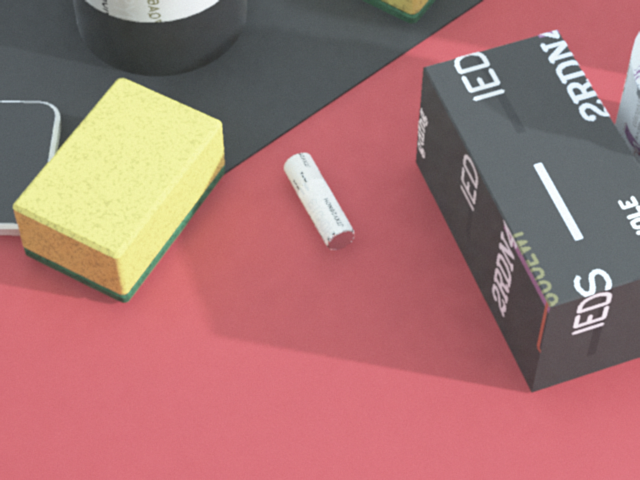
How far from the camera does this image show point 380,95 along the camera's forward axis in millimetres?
808

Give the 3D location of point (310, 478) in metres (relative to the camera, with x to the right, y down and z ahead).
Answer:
(-0.004, 0.101, 0.687)

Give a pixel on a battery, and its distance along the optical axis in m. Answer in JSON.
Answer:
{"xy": [319, 201], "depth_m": 0.753}

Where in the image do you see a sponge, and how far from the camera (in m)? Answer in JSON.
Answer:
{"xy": [121, 189], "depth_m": 0.723}

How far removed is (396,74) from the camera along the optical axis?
816mm

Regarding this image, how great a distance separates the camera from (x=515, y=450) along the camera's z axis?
694mm

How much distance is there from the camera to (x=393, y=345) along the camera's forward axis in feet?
2.377

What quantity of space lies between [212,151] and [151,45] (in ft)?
0.253

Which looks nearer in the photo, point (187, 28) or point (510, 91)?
point (510, 91)

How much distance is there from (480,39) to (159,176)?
0.655 feet

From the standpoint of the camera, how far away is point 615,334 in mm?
693

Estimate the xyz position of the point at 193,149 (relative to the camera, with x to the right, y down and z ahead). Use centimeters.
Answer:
(-5.8, -4.1, 73.6)

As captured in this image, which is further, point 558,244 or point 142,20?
point 142,20

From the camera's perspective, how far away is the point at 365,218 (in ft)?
2.509

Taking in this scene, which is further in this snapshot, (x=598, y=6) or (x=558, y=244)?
(x=598, y=6)

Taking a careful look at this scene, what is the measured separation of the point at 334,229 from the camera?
2.441 feet

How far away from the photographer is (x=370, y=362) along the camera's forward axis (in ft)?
2.360

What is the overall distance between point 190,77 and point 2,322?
0.164 metres

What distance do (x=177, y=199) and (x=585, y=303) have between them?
7.63 inches
